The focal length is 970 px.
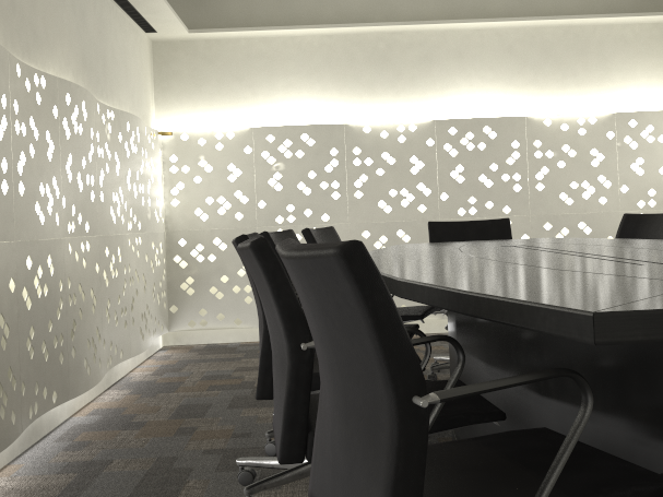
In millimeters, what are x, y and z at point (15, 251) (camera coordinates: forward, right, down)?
(3339, -1075, 9)

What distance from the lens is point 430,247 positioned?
3.89m

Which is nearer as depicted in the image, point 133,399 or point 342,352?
point 342,352

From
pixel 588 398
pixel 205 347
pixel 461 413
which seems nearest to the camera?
pixel 588 398

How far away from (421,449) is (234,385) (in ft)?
11.7

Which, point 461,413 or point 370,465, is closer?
point 370,465

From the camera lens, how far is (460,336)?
2808 millimetres

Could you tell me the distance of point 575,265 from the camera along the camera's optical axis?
217 cm

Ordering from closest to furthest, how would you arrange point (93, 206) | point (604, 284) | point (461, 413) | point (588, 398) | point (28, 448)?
point (588, 398) < point (604, 284) < point (461, 413) < point (28, 448) < point (93, 206)

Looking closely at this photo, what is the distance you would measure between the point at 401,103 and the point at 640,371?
4910 mm

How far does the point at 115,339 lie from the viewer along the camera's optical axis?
191 inches

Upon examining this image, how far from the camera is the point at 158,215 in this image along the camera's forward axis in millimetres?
6024

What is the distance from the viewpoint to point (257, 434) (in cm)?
365

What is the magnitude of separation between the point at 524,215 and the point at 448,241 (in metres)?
1.67

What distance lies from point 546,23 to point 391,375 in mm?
5448

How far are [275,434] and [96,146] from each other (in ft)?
9.19

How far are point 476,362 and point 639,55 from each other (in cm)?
448

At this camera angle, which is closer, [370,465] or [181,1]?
[370,465]

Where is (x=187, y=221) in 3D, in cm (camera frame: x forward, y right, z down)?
(630, -93, -18)

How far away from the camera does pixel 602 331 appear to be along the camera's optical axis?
119cm

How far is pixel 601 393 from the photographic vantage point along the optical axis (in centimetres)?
181

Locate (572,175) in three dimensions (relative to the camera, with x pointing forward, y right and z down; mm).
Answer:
(6298, 1584, -480)

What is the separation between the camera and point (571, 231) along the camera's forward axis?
630cm
